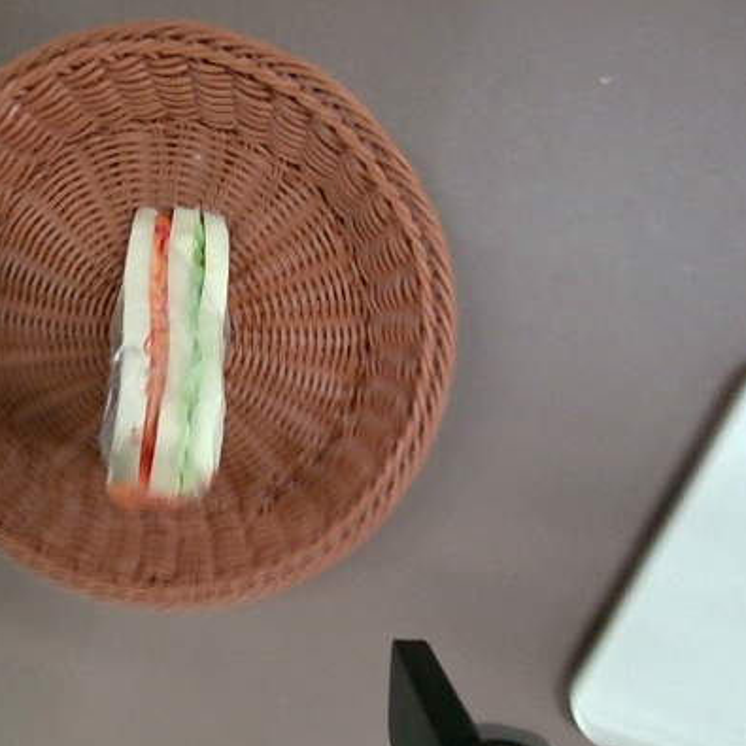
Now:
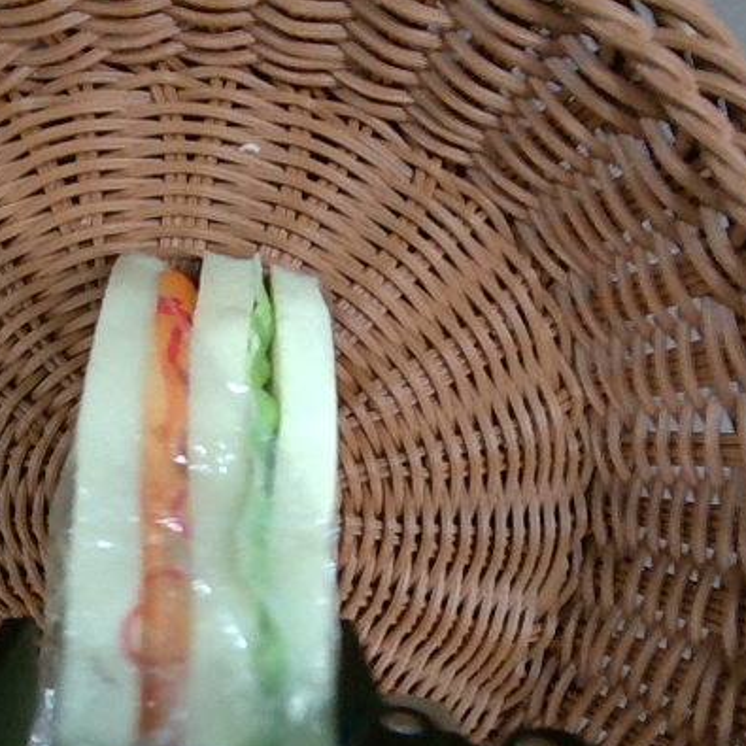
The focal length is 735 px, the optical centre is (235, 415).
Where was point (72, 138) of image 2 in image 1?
[117, 155]
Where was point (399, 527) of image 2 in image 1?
[269, 337]
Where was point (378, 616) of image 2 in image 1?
[262, 381]
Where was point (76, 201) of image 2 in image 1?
[119, 183]
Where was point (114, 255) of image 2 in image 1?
[136, 208]
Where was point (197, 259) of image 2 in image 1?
[172, 210]
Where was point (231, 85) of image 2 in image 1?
[189, 129]
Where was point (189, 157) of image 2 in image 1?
[170, 163]
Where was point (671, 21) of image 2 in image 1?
[349, 112]
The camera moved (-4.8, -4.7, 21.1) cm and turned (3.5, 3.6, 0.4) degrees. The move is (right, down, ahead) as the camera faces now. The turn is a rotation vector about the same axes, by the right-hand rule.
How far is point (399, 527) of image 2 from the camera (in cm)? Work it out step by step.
Same point in image 1: (269, 337)
Lens distortion: small
Without the rotation = (269, 337) rotated by (-3.5, -3.6, -0.4) degrees = (222, 382)
Disparity in x = 222 - 399 = -177 px
Pixels from centre = 222 - 235 = -13 px
Depth = (focal length * move right - pixels from centre * move ahead) / disparity = (735 * (-4.8) - (-13) * 21.1) / (-177) = (-3528 - (-274.3)) / (-177) = -3253.7 / (-177) = 18.4 cm
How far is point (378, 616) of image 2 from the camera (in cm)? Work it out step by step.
Same point in image 1: (262, 381)
Lens distortion: small
Without the rotation = (262, 381) rotated by (-3.5, -3.6, -0.4) degrees = (216, 426)
Disparity in y = 426 - 616 = -190 px
Pixels from centre = 426 - 415 = 11 px
Depth = (focal length * move down - pixels from centre * move ahead) / disparity = (735 * (-4.7) - 11 * 21.1) / (-190) = (-3454.5 - 232.1) / (-190) = -3686.6 / (-190) = 19.4 cm
